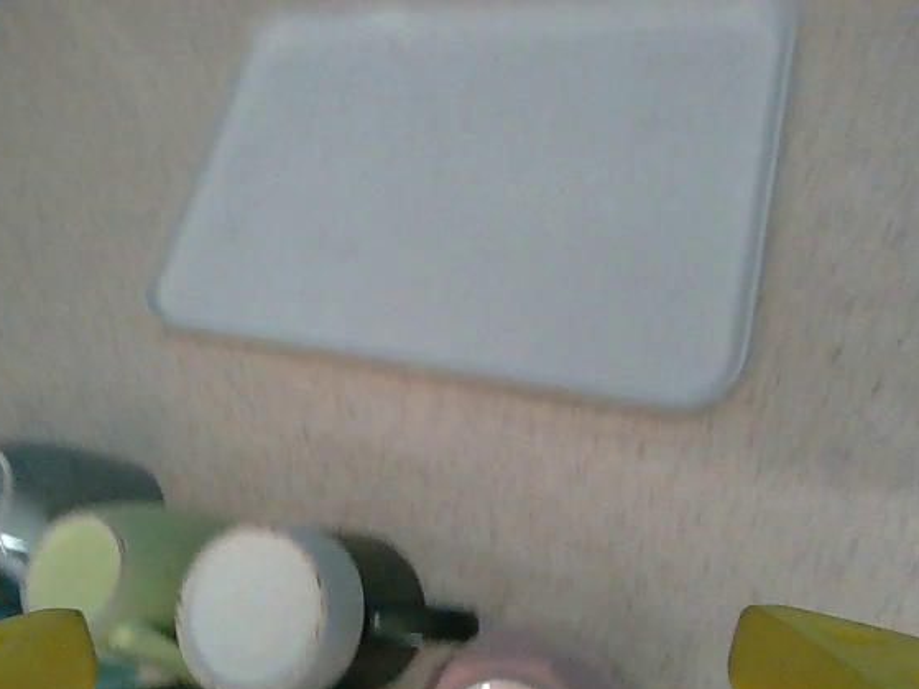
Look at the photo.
[request] To approach the pale green mug from its side facing toward the gripper, should you come in from the left or right, in the camera's view?
[reply] right
[request] If this photo were rotated 90 degrees clockwise, would the pale green mug end up below or above the handle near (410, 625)?
[reply] above
